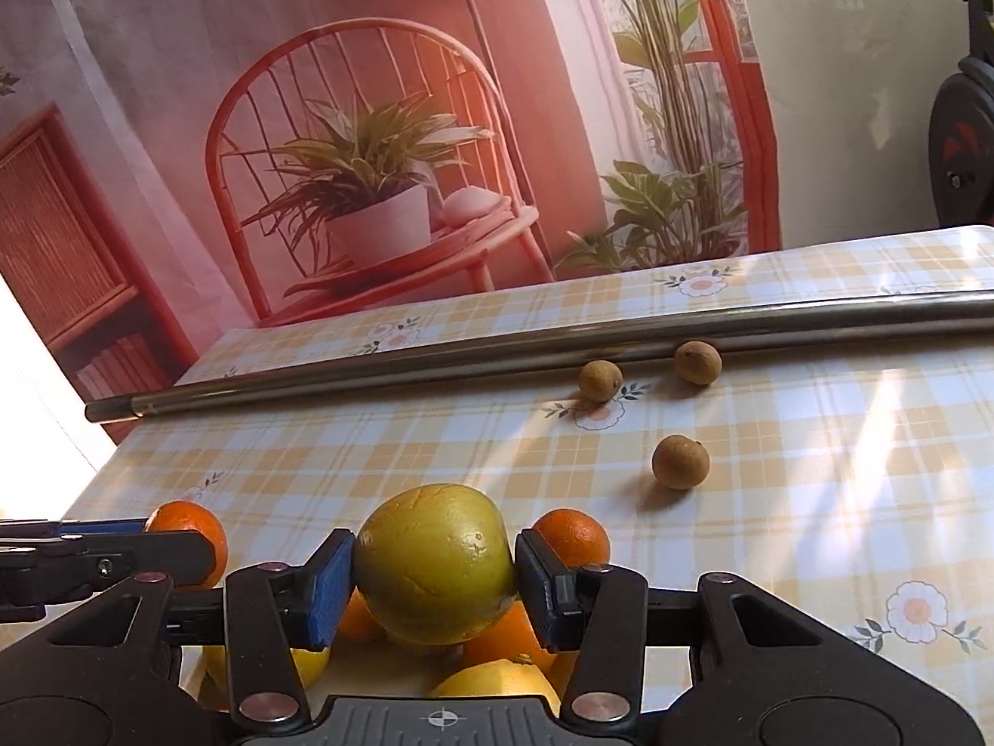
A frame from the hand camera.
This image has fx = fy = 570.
From where the picture was taken, the large yellow citrus seen at (x=434, y=579) is about 11 centimeters away.
Of the long metal pole seen at (x=472, y=354) and the brown fruit seen at (x=681, y=460), the one nearer the lens is the brown fruit.
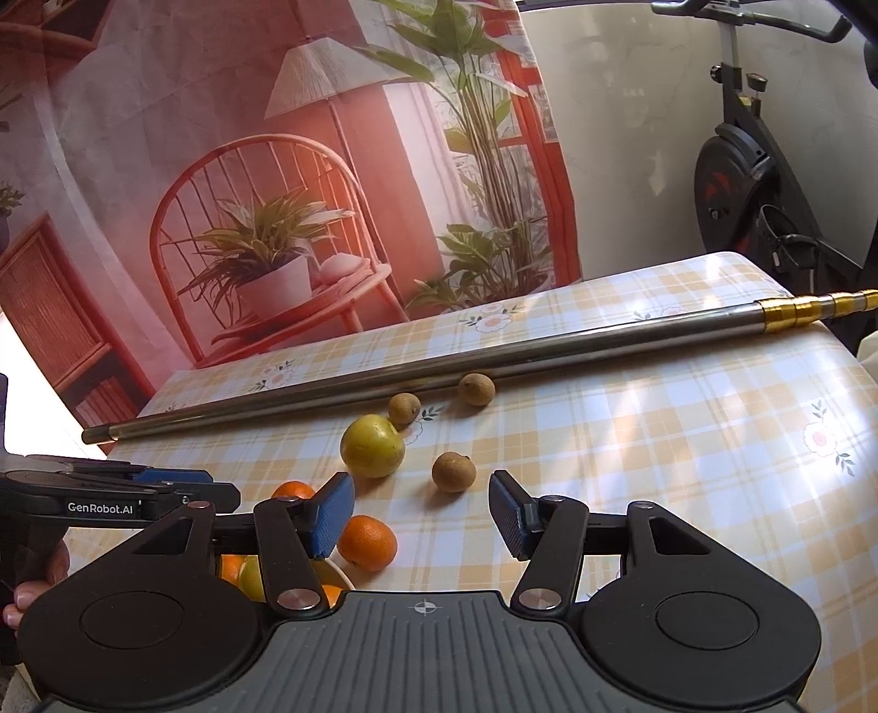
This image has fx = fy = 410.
From where the picture was taken, the small orange seen at (x=367, y=543) is about 23 centimeters away.
Of the yellow-green fruit seen at (x=373, y=449) and the long metal pole seen at (x=519, y=365), the one nearer the lens is the yellow-green fruit.
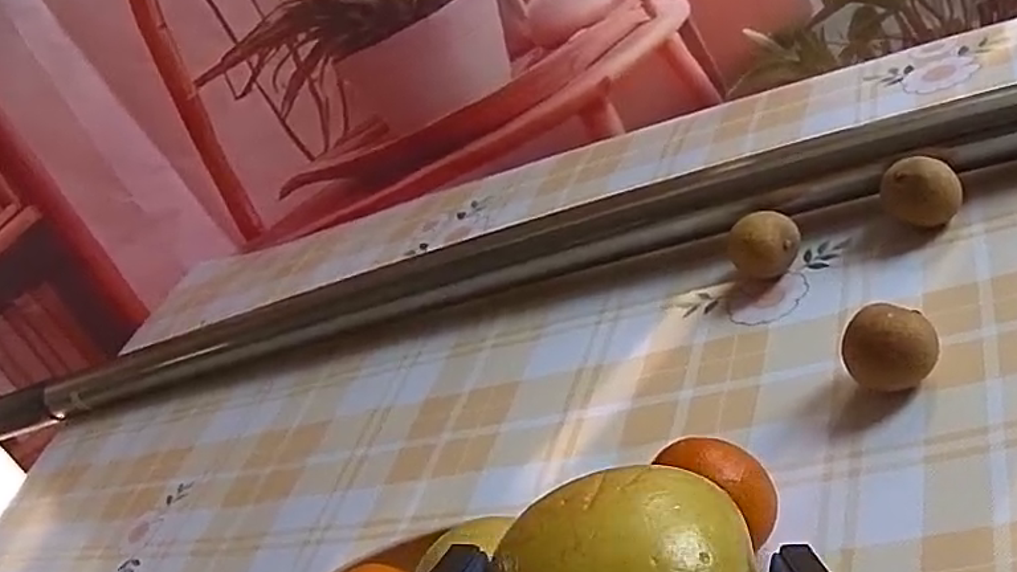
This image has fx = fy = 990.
From where the picture was taken, the brown fruit seen at (x=891, y=346) is about 28 centimeters away.
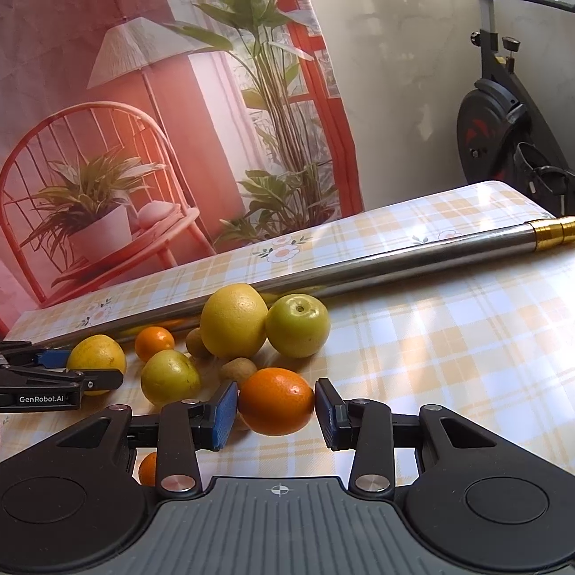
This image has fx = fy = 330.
From where the picture was taken, the orange seen at (x=274, y=402) is about 13 centimeters away.
